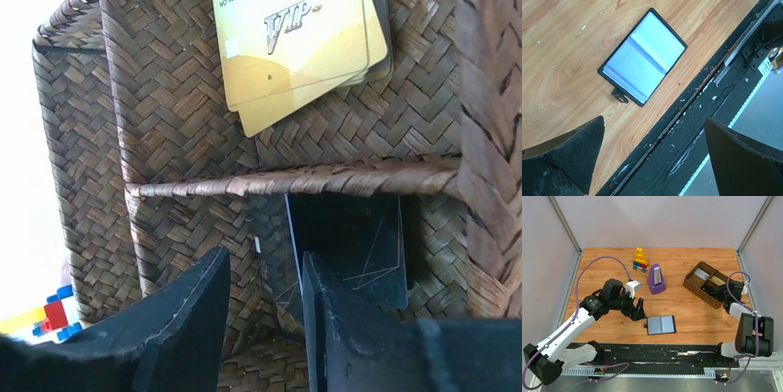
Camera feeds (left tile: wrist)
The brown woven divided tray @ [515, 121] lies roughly 0.09 meters from the fingertips.
